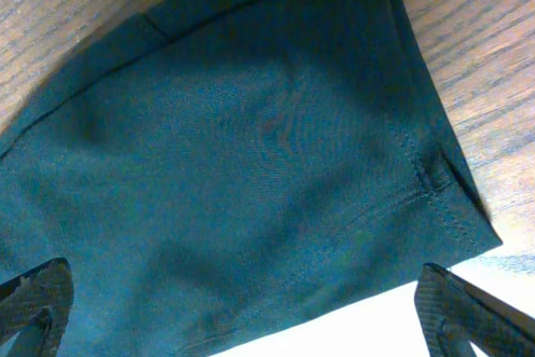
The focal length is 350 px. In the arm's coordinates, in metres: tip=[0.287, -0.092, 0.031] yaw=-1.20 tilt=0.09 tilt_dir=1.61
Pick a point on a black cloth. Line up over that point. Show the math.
Black cloth: pixel (229, 161)
Spot straight below the gripper: (253, 207)
Error right in the image ≈ -0.009 m
Error up in the image ≈ 0.018 m
Image right, in the arm's axes = (cos(yaw), sin(yaw)) = (cos(-1.20), sin(-1.20)) = (0.362, -0.932)
Image up, in the arm's axes = (-sin(yaw), cos(yaw)) = (0.932, 0.362)
Move = error right × image right + error up × image up = -0.009 × (0.362, -0.932) + 0.018 × (0.932, 0.362) = (0.014, 0.015) m
New position = tip + move = (0.287, -0.092) + (0.014, 0.015) = (0.301, -0.077) m
Distance to move = √(0.014² + 0.015²) = 0.021 m
Already lined up (within 0.02 m)? 0.021 ≥ 0.02, so no
